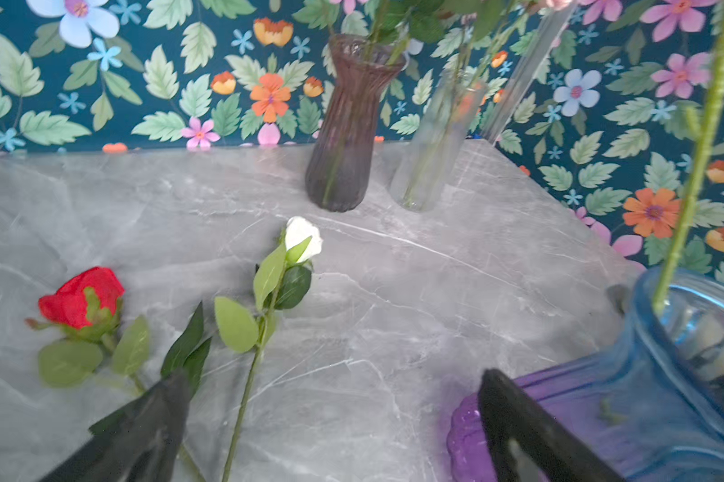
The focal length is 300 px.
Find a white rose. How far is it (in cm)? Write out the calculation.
Pixel: (299, 228)
Edges: (291, 218), (311, 257)
Apparent size = √((311 − 291)² + (257 − 218)²) = 44 px
Real size ≈ 5.2 cm
Distance = focal length × real size / apparent size = 300 × 5.2 / 44 = 35.5 cm
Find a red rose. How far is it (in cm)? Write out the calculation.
Pixel: (65, 308)
Edges: (70, 280), (102, 333)
Apparent size = √((102 − 70)² + (333 − 280)²) = 62 px
Real size ≈ 5.3 cm
Distance = focal length × real size / apparent size = 300 × 5.3 / 62 = 25.6 cm
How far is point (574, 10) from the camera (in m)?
0.628
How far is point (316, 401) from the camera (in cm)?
28.7
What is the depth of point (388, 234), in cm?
46.7
